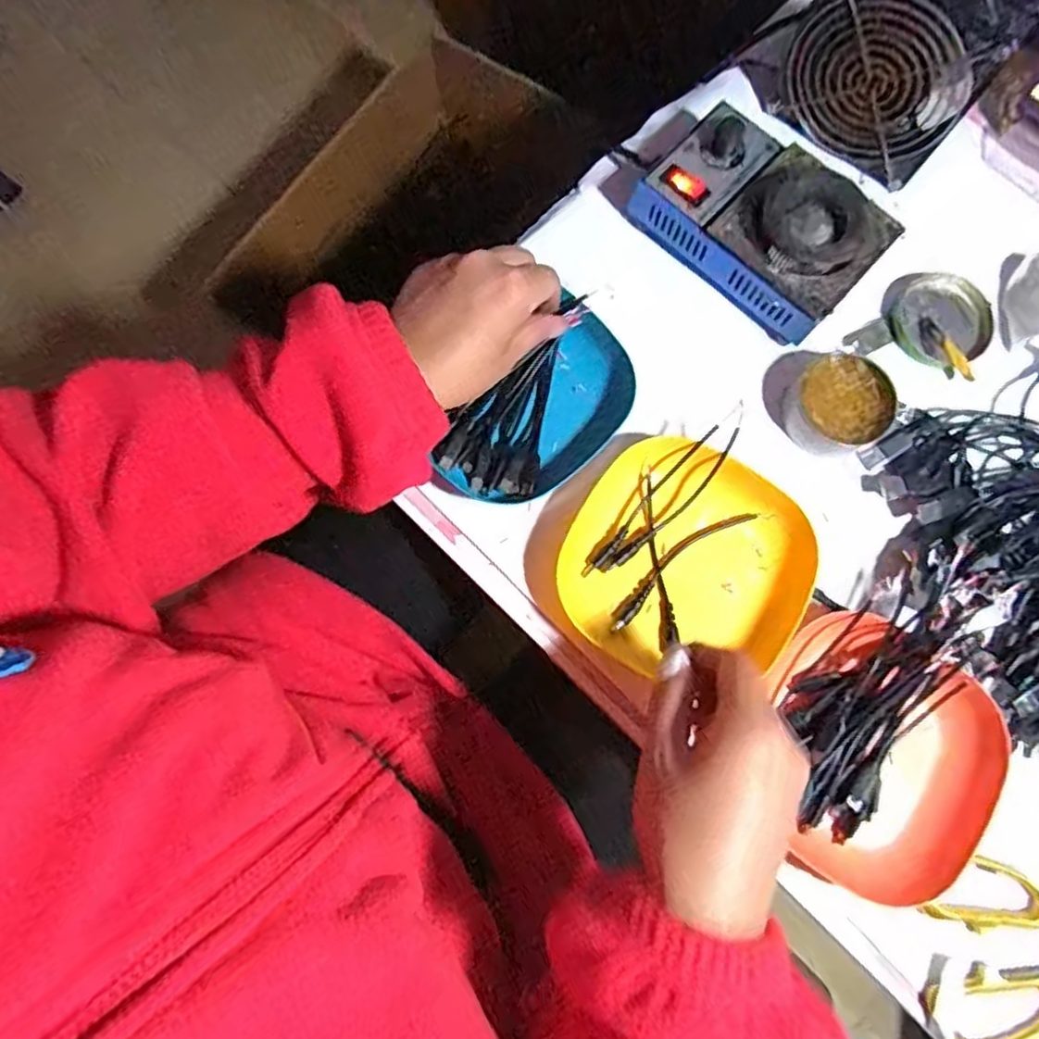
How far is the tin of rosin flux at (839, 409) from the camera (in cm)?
44.3
